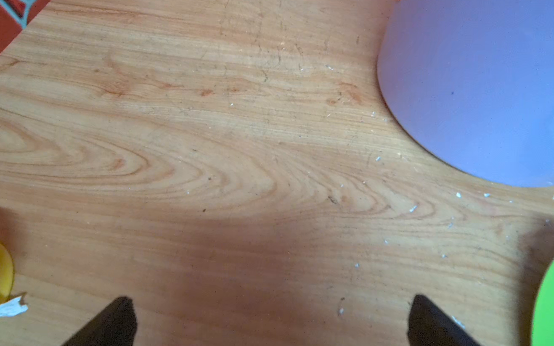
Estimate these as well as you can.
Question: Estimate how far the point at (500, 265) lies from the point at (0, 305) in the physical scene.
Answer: 268 millimeters

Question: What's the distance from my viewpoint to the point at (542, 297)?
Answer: 155 millimeters

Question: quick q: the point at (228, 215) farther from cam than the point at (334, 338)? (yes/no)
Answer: Yes

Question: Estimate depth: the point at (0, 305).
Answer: 144 millimeters

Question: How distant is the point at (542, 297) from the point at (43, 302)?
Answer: 257 millimeters

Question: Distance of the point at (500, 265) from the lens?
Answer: 168 millimeters

